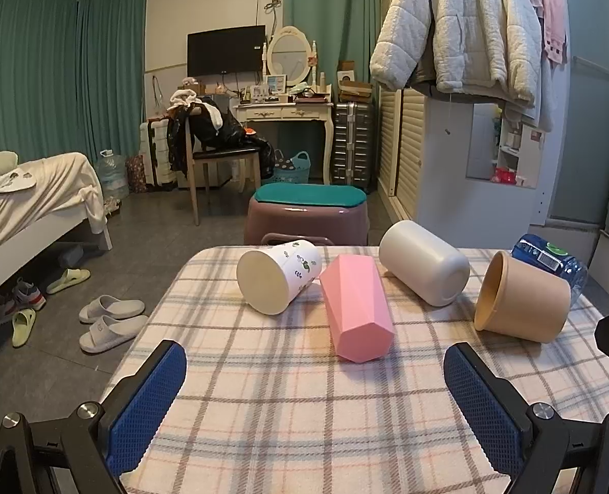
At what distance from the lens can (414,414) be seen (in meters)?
0.213

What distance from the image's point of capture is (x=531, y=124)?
989 millimetres

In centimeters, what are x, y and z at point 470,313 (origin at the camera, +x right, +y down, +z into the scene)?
(19.1, 7.7, 32.2)

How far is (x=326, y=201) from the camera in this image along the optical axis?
0.815m

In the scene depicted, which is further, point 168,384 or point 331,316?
point 331,316

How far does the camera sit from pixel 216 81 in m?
2.476

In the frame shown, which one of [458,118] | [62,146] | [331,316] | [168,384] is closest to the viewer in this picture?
[168,384]

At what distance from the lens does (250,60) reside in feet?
7.718

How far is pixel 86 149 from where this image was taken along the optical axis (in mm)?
2888

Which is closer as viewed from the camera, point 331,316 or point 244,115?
point 331,316

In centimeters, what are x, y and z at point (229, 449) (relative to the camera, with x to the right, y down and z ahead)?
(-5.5, 14.5, 18.8)

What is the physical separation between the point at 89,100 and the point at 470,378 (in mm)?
3960

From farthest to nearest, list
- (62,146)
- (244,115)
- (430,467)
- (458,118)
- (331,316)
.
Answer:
(62,146) → (244,115) → (458,118) → (331,316) → (430,467)

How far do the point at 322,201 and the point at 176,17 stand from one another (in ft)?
9.209

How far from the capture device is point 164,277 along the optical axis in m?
1.350

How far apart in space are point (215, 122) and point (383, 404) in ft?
5.795

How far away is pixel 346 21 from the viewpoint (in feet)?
7.137

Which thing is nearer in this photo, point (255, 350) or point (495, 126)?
point (255, 350)

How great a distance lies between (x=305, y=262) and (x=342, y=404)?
16.2 centimetres

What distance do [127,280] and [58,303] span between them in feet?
1.233

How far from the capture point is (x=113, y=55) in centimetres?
244.6

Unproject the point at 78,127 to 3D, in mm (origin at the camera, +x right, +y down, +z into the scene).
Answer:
(-2574, -1371, 2711)

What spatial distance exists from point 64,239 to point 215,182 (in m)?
1.352
